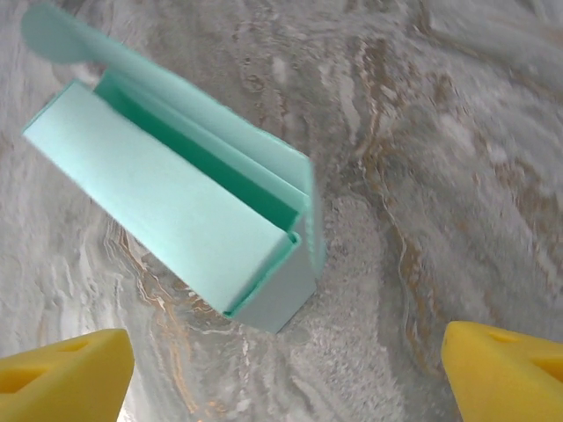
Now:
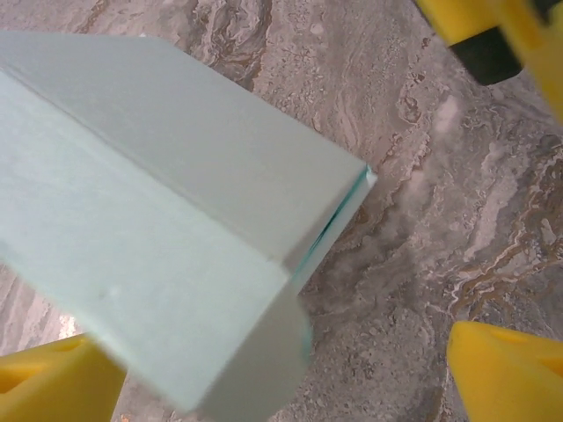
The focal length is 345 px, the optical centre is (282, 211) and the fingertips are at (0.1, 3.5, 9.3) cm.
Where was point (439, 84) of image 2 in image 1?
[263, 55]
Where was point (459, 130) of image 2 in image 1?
[294, 74]
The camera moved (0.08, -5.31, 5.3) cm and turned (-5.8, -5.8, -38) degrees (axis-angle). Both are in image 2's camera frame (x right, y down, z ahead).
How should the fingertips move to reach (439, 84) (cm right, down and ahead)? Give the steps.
Same point in image 1: (263, 55)
Lens distortion: small
With the camera's turn undone = (263, 55) rotated by (5.8, 5.8, 38) degrees = (414, 45)
Parallax in y = 45 - 84 = -39 px
Pixels from centre = 45 - 211 = -166 px
Depth = (focal length × move down - pixels from centre × move ahead) / parallax = (345 × (-5.31) - (-166) × 5.3) / (-39) = (-1831.95 - (-879.8)) / (-39) = -952.15 / (-39) = 24.4 cm
Right of the camera ≈ 11.2 cm
Down from the camera ≈ -9.1 cm
From the fingertips = (right, down, depth) - fingertips = (11.2, -9.1, 24.4) - (0.1, 3.5, 9.3) = (11.1, -12.6, 15.1) cm
Between the fingers? no
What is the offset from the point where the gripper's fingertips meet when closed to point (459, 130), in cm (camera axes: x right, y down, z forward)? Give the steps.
Same point in image 1: (294, 74)
Lens distortion: small
With the camera's turn undone = (294, 74) rotated by (5.8, 5.8, 38) degrees = (427, 82)
Parallax in y = 82 - 130 = -48 px
Pixels from centre = 82 - 211 = -129 px
Depth = (focal length × move down - pixels from centre × move ahead) / parallax = (345 × (-5.31) - (-129) × 5.3) / (-48) = (-1831.95 - (-683.7)) / (-48) = -1148.25 / (-48) = 23.9 cm
Right of the camera = (x - centre x) × depth / focal length = (459 - 282) × 23.9 / 345 = 12.3 cm
Down from the camera = (y - centre y) × depth / focal length = (130 - 211) × 23.9 / 345 = -5.6 cm
From the fingertips = (right, down, depth) - fingertips = (12.3, -5.6, 23.9) - (0.1, 3.5, 9.3) = (12.2, -9.1, 14.6) cm
Between the fingers? no
